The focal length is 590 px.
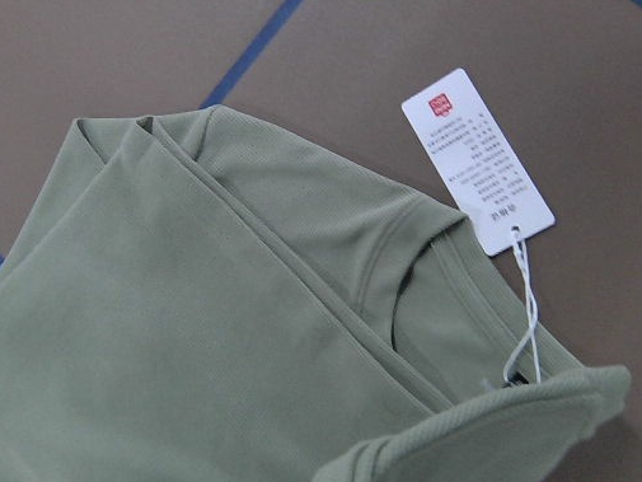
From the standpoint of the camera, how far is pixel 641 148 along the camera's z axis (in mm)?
306

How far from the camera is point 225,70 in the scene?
36.9cm

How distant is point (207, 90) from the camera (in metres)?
0.37

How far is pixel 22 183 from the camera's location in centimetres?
41.7

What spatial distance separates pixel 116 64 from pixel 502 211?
0.27 m

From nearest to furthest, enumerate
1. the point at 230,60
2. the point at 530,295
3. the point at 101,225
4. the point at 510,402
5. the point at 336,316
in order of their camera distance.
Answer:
the point at 510,402
the point at 530,295
the point at 336,316
the point at 230,60
the point at 101,225

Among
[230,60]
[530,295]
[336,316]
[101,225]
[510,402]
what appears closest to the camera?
[510,402]

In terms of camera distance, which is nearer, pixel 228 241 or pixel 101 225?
pixel 228 241

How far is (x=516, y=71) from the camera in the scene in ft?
1.06

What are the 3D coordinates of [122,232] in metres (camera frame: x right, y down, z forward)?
(-0.132, -0.006, 0.388)

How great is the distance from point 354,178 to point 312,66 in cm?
7.3

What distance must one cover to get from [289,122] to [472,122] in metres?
0.11

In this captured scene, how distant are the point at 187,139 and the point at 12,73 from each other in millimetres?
164

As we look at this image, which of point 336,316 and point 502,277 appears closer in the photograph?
point 502,277

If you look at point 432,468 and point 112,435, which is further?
point 112,435

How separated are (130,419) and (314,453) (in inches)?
4.97

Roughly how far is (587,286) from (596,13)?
14.6 centimetres

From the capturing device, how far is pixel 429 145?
0.33 meters

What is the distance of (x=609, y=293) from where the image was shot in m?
0.31

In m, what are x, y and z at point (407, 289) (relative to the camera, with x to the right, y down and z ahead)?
(0.049, 0.027, 0.334)

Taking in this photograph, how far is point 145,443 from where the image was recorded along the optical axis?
0.38 meters

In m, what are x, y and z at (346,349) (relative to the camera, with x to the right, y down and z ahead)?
(0.015, 0.063, 0.343)

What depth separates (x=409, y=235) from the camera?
1.097 feet
